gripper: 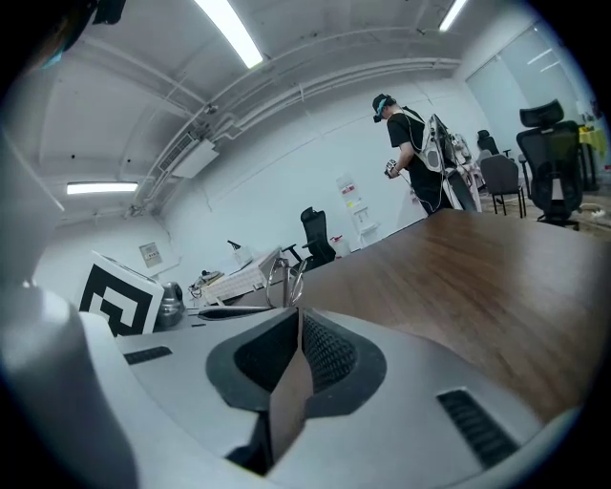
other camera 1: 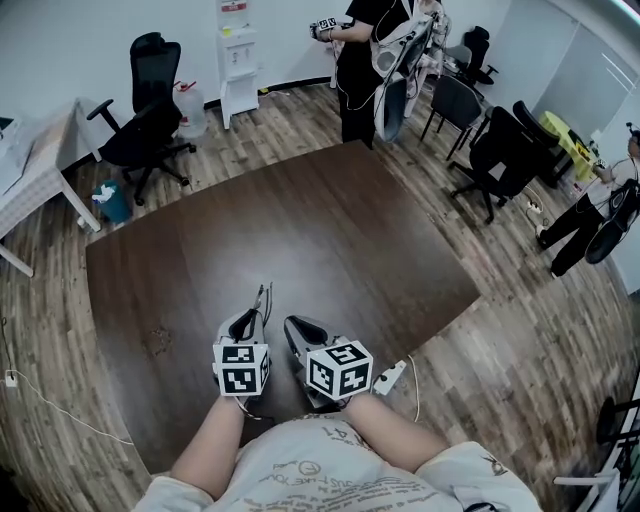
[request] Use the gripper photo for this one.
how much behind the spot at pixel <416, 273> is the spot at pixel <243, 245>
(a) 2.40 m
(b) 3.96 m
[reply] (a) 2.40 m
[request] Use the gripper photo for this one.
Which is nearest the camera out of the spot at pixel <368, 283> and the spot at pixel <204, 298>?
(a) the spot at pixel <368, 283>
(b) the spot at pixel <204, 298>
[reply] (a) the spot at pixel <368, 283>
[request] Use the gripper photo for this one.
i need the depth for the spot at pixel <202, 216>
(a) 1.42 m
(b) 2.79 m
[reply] (b) 2.79 m
